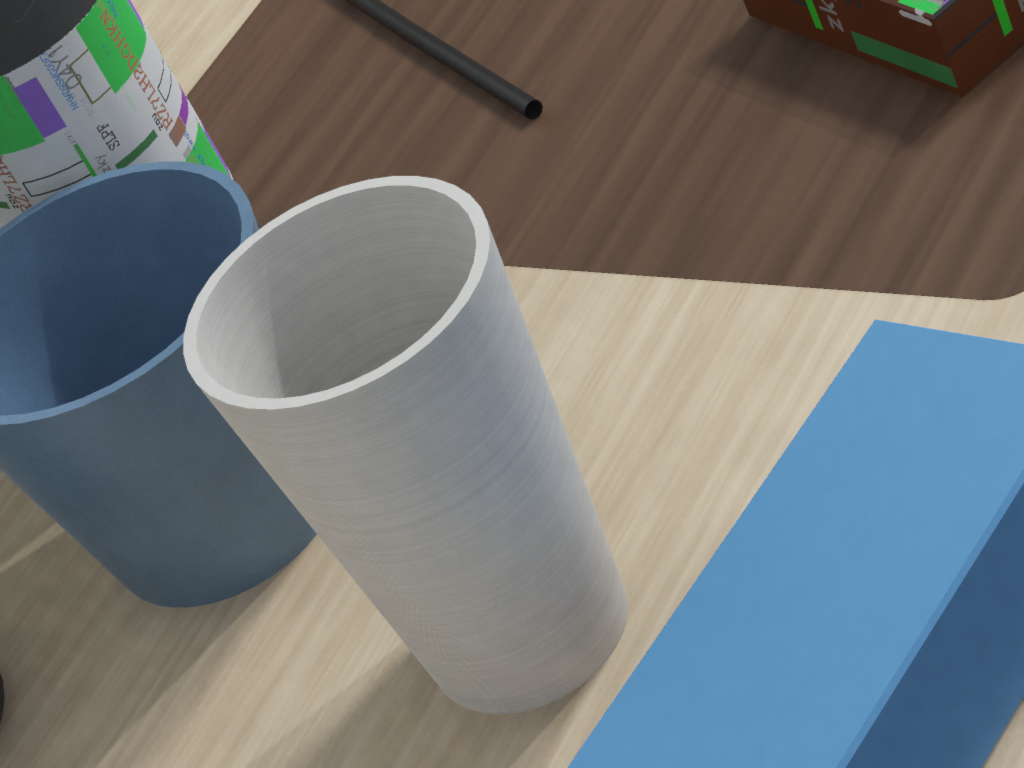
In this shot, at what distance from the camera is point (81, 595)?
72.0cm

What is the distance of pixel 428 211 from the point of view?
59.8cm

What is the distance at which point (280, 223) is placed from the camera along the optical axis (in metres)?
0.60

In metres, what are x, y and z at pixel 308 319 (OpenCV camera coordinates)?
(-0.045, -0.014, 0.616)

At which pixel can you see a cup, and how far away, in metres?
[153, 426], 0.648 metres

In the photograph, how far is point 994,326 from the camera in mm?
662

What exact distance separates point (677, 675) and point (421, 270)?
0.11 meters

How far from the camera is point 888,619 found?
549mm

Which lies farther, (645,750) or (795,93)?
(795,93)

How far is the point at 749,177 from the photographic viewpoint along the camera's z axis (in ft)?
2.42

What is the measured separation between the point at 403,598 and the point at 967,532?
0.407 feet

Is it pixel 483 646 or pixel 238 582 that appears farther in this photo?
pixel 238 582

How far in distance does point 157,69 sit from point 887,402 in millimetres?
230

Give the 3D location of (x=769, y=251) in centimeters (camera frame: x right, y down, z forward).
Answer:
(6.6, -3.4, 71.3)

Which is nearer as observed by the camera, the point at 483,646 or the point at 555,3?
the point at 483,646

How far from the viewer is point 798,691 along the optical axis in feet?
1.78

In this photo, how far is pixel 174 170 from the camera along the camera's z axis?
694 mm

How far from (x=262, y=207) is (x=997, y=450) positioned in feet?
1.01
